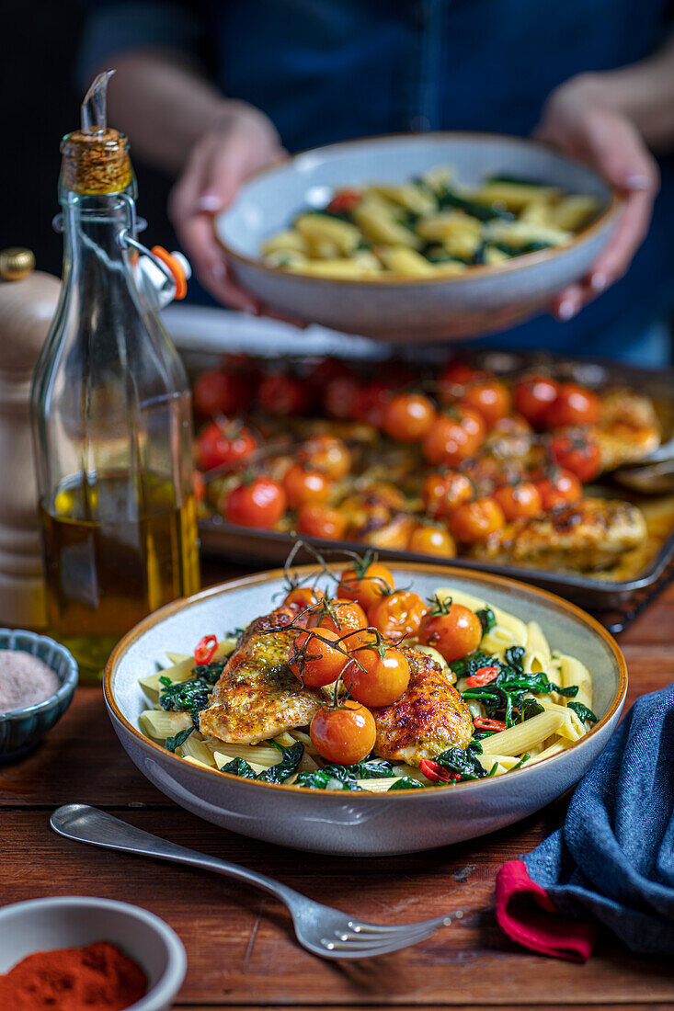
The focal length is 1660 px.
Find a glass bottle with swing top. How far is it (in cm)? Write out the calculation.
Location: (112, 411)
Edges: (97, 674), (108, 72)
Size in pixels = √((108 − 97)² + (674 − 72)²) = 602 px
True size ≈ 30.6 cm
Depth = focal length × true size ÷ size in pixels = 1660 × 30.6 ÷ 602 = 84.4 cm
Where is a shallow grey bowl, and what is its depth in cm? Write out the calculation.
Location: (359, 809)
Edges: (117, 728), (614, 724)
Size in pixels = √((614 − 117)² + (728 − 724)²) = 497 px
True size ≈ 21.0 cm
Depth = focal length × true size ÷ size in pixels = 1660 × 21.0 ÷ 497 = 70.1 cm
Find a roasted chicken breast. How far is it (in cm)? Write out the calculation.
Location: (567, 537)
Edges: (471, 553), (645, 525)
Size in pixels = √((645 − 471)² + (553 − 525)²) = 176 px
True size ≈ 10.2 cm
Depth = focal length × true size ÷ size in pixels = 1660 × 10.2 ÷ 176 = 96.2 cm
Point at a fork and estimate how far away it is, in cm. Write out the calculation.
Location: (302, 910)
Edges: (56, 812), (416, 943)
Size in pixels = √((416 − 56)² + (943 − 812)²) = 383 px
True size ≈ 15.9 cm
Depth = focal length × true size ÷ size in pixels = 1660 × 15.9 ÷ 383 = 68.9 cm
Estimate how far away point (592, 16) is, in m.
1.376
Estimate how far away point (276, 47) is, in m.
1.424
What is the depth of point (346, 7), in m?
1.370
